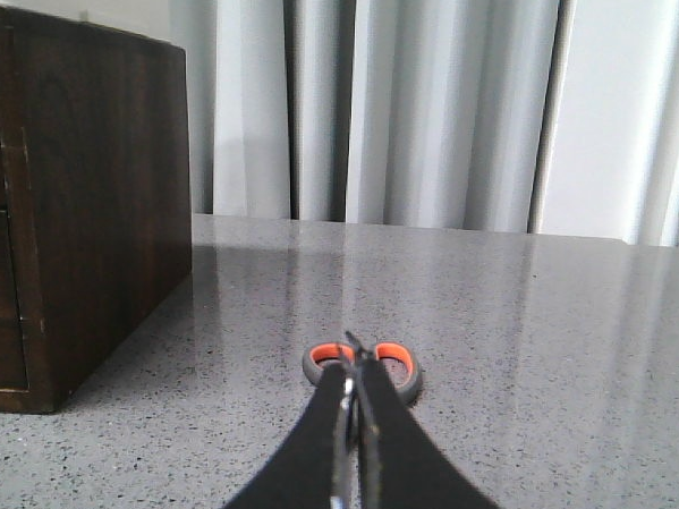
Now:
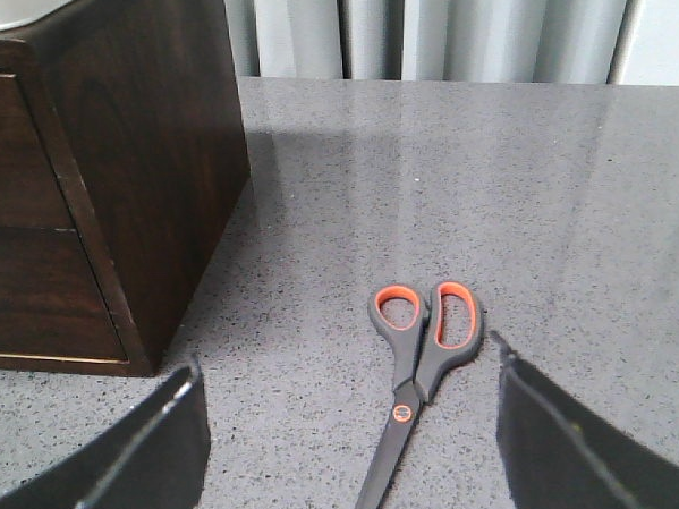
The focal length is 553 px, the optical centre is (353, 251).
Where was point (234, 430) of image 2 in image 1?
[138, 460]
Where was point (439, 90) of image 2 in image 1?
[378, 229]
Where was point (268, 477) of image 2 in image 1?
[172, 501]
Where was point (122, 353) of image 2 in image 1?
[23, 378]
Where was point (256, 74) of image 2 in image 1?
[209, 212]
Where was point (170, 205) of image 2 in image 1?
[106, 240]
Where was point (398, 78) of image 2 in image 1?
[342, 221]
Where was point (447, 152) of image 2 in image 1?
[385, 265]
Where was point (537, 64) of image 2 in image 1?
[465, 220]
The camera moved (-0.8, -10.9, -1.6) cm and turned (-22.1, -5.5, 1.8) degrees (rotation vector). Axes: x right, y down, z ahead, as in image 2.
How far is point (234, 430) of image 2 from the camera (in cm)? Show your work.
Match in image 1: (138, 460)
Lens distortion: small
With the camera's turn undone = (138, 460) rotated by (22.1, 5.5, -1.8) degrees = (212, 240)
Disparity in y = 240 − 430 = -190 px
Pixels from centre = 240 − 251 = -11 px
Depth = (focal length × move down − pixels from centre × move ahead) / disparity = (553 × (-10.9) − (-11) × (-1.6)) / (-190) = (-6027.7 − 17.6) / (-190) = -6045.3 / (-190) = 31.8 cm
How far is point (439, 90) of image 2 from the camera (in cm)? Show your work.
Match in image 1: (378, 229)
Lens distortion: small
With the camera's turn undone = (378, 229) rotated by (22.1, 5.5, -1.8) degrees = (433, -3)
Disparity in y = -3 − 90 = -93 px
Pixels from centre = -3 − 251 = -254 px
Depth = (focal length × move down − pixels from centre × move ahead) / disparity = (553 × (-10.9) − (-254) × (-1.6)) / (-93) = (-6027.7 − 406.4) / (-93) = -6434.1 / (-93) = 69.2 cm
